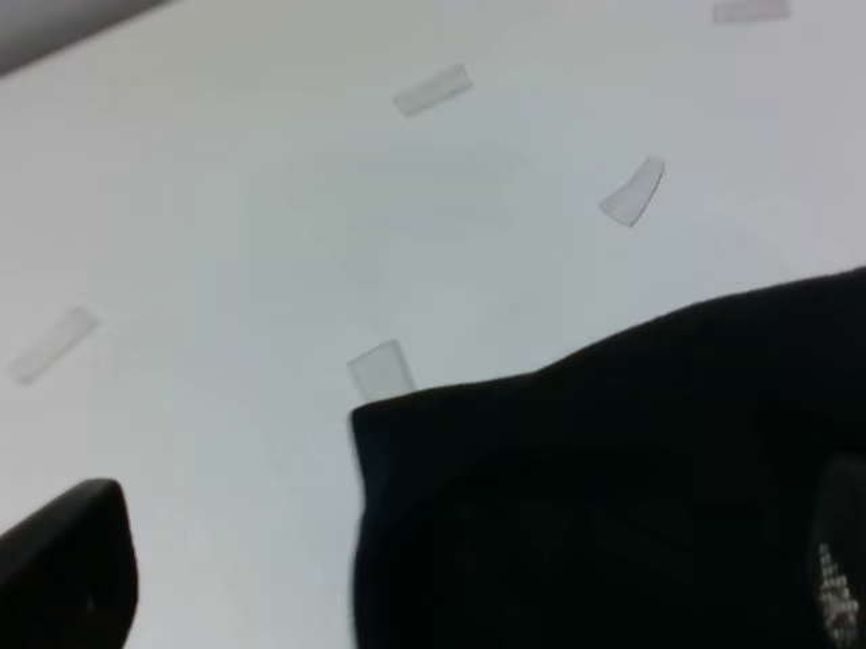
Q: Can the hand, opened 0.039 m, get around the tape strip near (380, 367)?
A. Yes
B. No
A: A
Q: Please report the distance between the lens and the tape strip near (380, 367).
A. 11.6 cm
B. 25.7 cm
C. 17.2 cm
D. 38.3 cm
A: B
